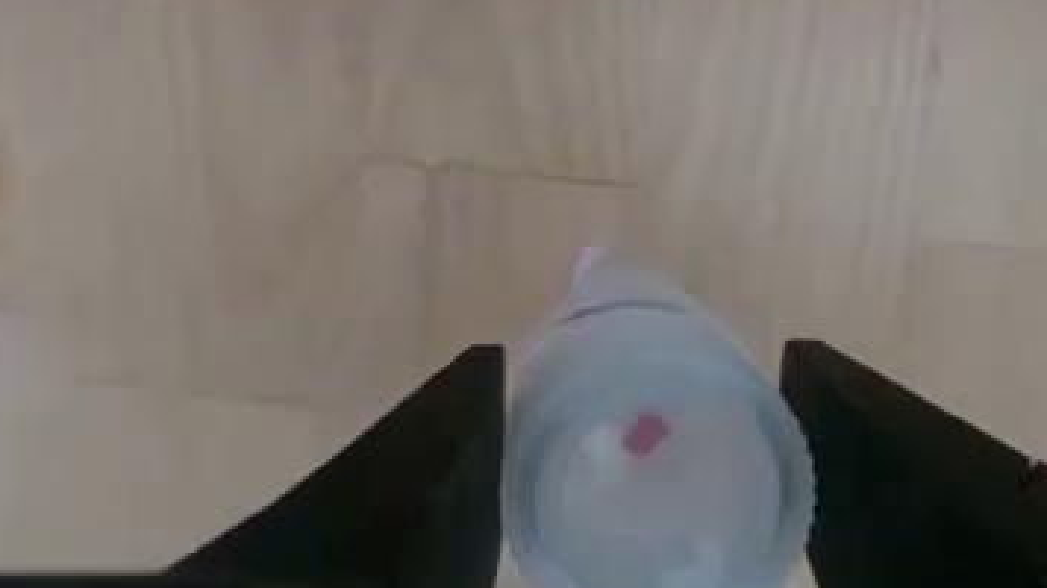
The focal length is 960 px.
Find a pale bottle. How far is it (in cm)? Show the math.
Pixel: (654, 483)
Edges: (513, 388), (798, 558)
Span in the image = √((798 − 513)² + (558 − 388)²) = 332 px
True span ≈ 3.3 cm
Distance from the camera = focal length × true span ÷ span in the image = 960 × 3.3 ÷ 332 = 9.5 cm
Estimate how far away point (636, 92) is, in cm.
15.7
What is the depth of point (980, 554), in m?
0.064
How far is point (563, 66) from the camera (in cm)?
15.7
